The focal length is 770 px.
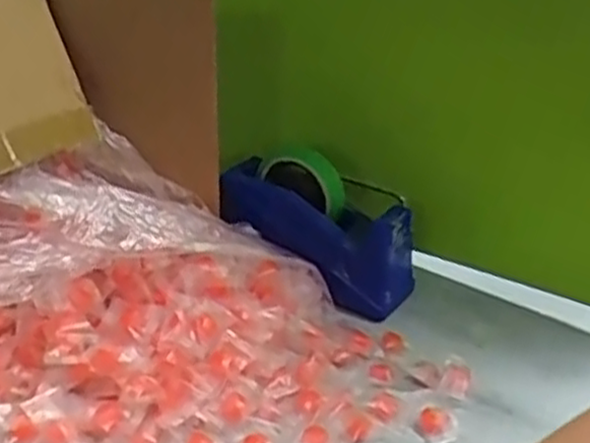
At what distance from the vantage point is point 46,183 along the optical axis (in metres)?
0.633

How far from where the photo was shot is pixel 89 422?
58.6cm

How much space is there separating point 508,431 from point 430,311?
0.174 m

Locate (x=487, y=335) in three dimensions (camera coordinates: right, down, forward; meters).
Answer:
(0.189, 0.112, 0.747)

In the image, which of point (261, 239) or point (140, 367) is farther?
point (261, 239)

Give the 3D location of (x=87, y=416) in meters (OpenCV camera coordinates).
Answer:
(-0.158, 0.148, 0.591)

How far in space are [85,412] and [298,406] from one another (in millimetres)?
164

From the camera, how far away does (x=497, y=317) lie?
0.788 m

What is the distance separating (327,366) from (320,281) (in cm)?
10.9

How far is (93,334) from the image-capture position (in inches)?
24.82

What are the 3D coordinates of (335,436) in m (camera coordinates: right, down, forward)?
(0.032, 0.166, 0.594)

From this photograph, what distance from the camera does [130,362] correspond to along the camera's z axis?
1.990 feet

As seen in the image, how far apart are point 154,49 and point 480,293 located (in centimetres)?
42.3

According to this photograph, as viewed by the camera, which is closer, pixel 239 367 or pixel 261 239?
pixel 239 367

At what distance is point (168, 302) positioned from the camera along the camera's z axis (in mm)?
650

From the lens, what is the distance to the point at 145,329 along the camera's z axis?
631 mm

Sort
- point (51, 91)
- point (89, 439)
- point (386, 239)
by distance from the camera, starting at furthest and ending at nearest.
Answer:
point (386, 239)
point (51, 91)
point (89, 439)

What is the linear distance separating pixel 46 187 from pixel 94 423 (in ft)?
0.632

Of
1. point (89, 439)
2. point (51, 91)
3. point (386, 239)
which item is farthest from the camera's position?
point (386, 239)

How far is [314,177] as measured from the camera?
0.749 meters

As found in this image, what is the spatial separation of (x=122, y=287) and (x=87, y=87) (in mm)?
186

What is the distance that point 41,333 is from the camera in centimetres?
63.0

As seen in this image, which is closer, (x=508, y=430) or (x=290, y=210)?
(x=508, y=430)
